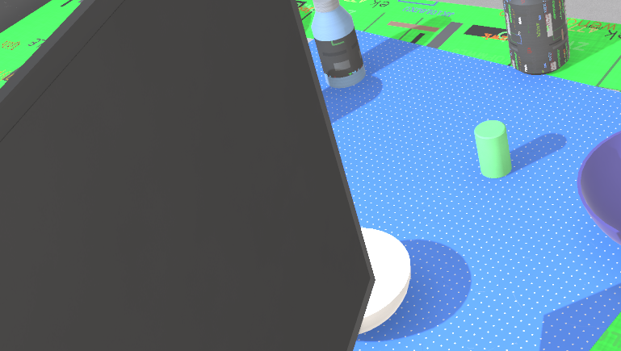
- need distance the bottle near <337, 41> to the cylinder near <493, 148>
(in cm) Round it. Leave out the unit.
= 28
- need distance the jar near <535, 23> to the spot at <598, 160>
(in cm) Round it. Leave out the unit.
= 23
- need distance the spot at <532, 104> to the spot at <279, 310>
(in cm) Round it. Leave out the unit.
= 57
- need distance the spot at <586, 179> to the spot at <130, 14>
(in cm) Round it. Leave out the unit.
= 54
- need distance the spot at <494, 139> to the spot at <350, 45>
(in cm) Round it. Leave out the unit.
= 27
- quick check: the spot at <586, 179> or the jar near <535, 23> closer to cam?
= spot at <586, 179>
- Please verify whether the lens is less than 52 cm from the cylinder near <493, 148>.
= No.
